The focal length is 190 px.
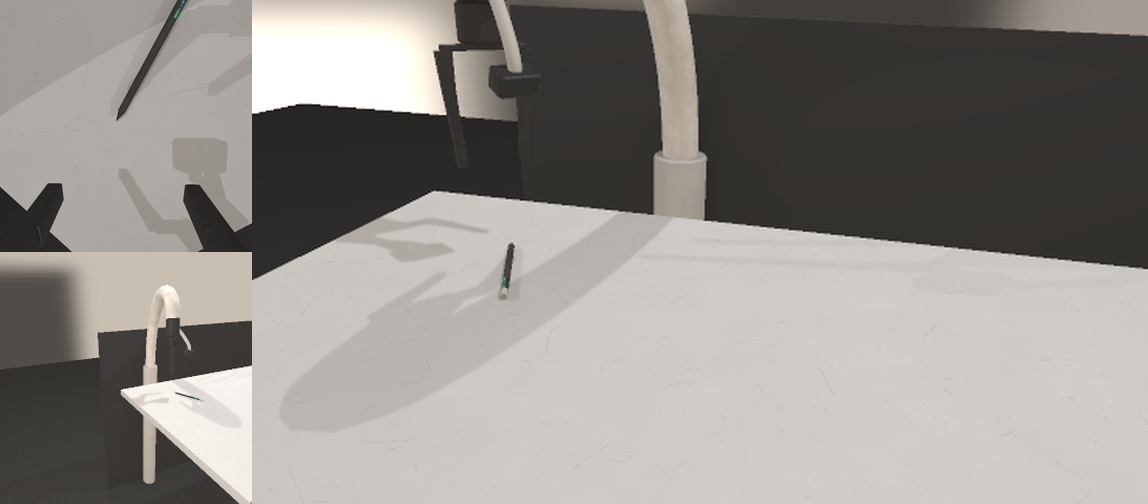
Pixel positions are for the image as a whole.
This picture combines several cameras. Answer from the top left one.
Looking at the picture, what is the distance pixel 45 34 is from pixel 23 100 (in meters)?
0.07

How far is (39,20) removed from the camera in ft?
0.54

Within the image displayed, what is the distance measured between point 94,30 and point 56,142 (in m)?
0.12

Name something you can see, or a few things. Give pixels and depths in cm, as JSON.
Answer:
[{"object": "pen", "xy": [151, 56], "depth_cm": 16.7}]

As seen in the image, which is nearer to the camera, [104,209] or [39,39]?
[39,39]

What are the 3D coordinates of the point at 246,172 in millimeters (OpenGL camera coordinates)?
(134, -52, -212)

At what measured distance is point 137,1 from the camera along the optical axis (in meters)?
0.16

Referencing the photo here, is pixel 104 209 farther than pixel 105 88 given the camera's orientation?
Yes

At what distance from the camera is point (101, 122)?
191mm

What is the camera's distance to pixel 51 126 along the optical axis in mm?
192

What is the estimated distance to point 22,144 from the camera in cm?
19.7

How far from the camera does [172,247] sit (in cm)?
24.2

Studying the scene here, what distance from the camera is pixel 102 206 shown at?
0.728 ft

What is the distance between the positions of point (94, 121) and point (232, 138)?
14.7 centimetres

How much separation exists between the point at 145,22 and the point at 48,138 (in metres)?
0.15

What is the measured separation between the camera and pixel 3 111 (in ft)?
0.61

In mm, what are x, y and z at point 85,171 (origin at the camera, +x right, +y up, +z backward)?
(-45, -51, -208)
